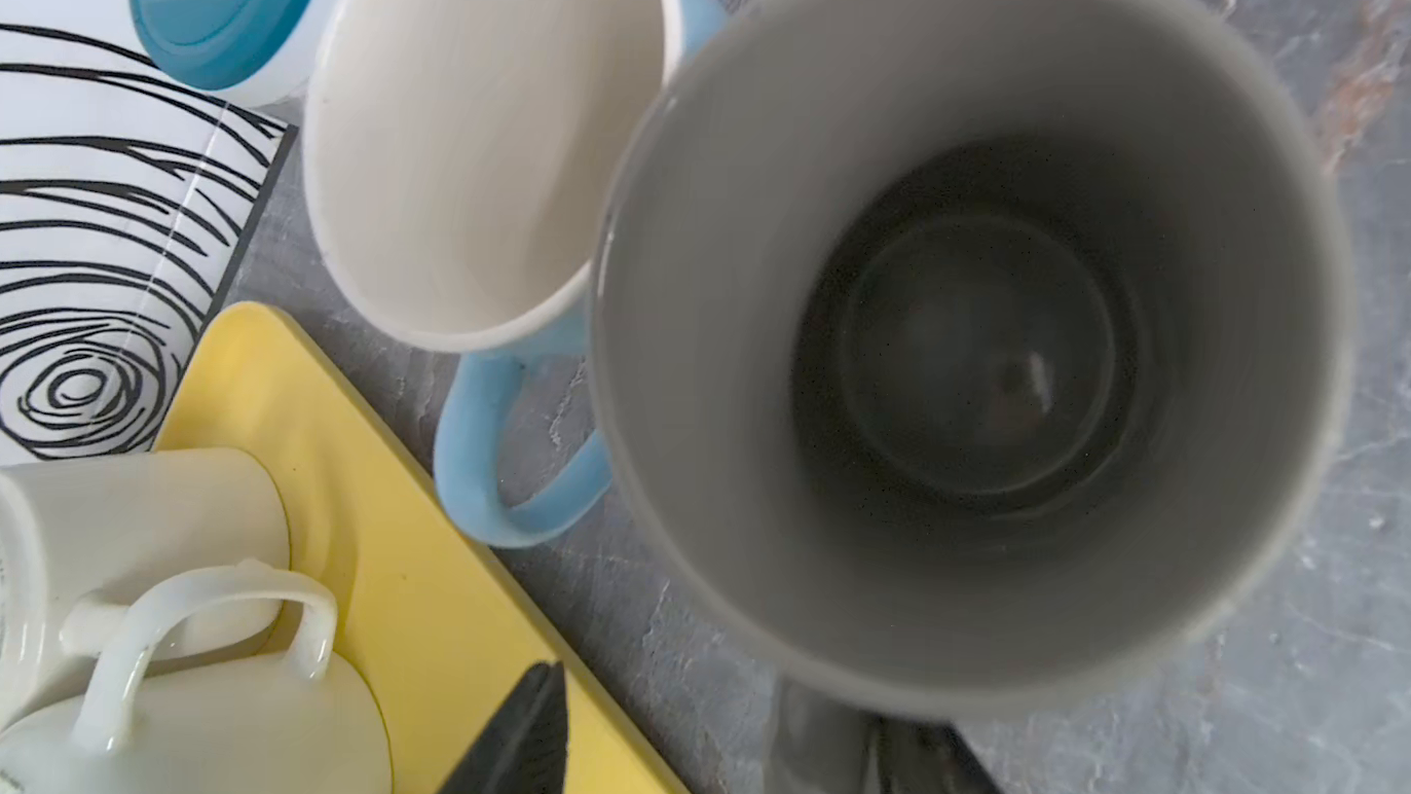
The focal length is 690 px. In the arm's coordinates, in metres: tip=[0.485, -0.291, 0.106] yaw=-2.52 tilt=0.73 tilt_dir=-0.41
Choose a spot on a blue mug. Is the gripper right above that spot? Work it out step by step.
Blue mug: pixel (525, 8)
Spot straight below the gripper: (870, 557)
Error right in the picture ≈ -0.045 m
Error up in the picture ≈ 0.111 m
Picture right, in the arm's axes = (cos(yaw), sin(yaw)) = (cos(-2.52), sin(-2.52)) = (-0.813, -0.582)
Picture up, in the arm's axes = (-sin(yaw), cos(yaw)) = (0.582, -0.813)
Move = error right × picture right + error up × picture up = -0.045 × (-0.813, -0.582) + 0.111 × (0.582, -0.813) = (0.101, -0.064) m
Target = tip + move = (0.485, -0.291) + (0.101, -0.064) = (0.586, -0.355) m
Distance to move = √(0.101² + (-0.064)²) = 0.120 m
Lined up (within 0.02 m)? 0.120 ≥ 0.02, so no
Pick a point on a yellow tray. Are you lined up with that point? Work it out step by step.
Yellow tray: pixel (443, 634)
Spot straight below the gripper: (870, 557)
Error right in the picture ≈ -0.147 m
Error up in the picture ≈ -0.033 m
Picture right, in the arm's axes = (cos(yaw), sin(yaw)) = (cos(-2.52), sin(-2.52)) = (-0.813, -0.582)
Picture up, in the arm's axes = (-sin(yaw), cos(yaw)) = (0.582, -0.813)
Move = error right × picture right + error up × picture up = -0.147 × (-0.813, -0.582) + (-0.033) × (0.582, -0.813) = (0.100, 0.112) m
Target = tip + move = (0.485, -0.291) + (0.100, 0.112) = (0.585, -0.179) m
Distance to move = √(0.100² + 0.112²) = 0.150 m
Lined up (within 0.02 m)? 0.150 ≥ 0.02, so no
